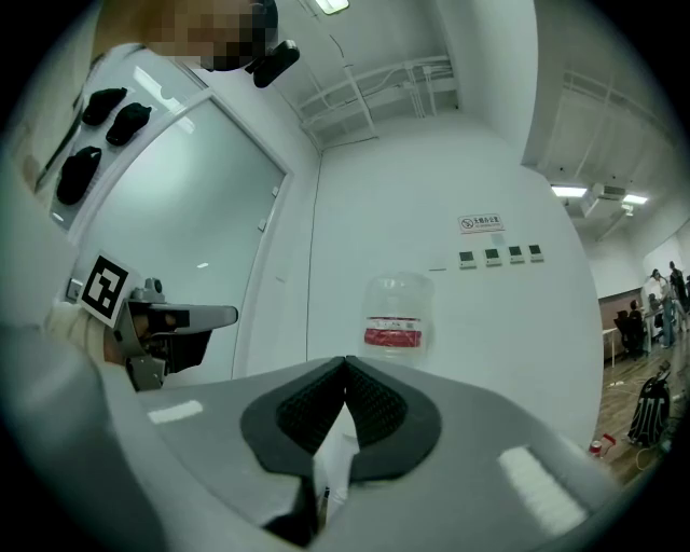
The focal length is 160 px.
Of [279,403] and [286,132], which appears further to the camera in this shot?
[286,132]

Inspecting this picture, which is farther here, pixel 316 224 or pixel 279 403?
pixel 316 224

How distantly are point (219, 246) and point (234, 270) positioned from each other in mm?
164

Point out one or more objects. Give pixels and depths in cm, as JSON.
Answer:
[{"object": "bottle", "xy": [395, 319], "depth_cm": 53.6}]

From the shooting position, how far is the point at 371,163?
126.8 centimetres

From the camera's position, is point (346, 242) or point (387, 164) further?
point (387, 164)

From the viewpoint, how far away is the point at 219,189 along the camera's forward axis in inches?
30.71

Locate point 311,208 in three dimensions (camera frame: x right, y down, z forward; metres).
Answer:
(-0.298, -0.572, 1.346)

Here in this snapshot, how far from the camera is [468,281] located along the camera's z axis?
2.218ft

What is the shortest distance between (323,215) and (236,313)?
3.841 feet

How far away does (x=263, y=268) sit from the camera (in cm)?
100.2

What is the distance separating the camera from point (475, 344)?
0.572 meters

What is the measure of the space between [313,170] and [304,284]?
127.9 centimetres

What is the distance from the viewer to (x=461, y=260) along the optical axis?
72.1cm

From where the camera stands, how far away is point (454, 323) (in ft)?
2.112

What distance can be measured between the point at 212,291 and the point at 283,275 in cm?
48.3

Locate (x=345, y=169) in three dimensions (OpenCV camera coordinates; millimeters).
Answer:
(3, -980, 1374)

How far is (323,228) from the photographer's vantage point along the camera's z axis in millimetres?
1187
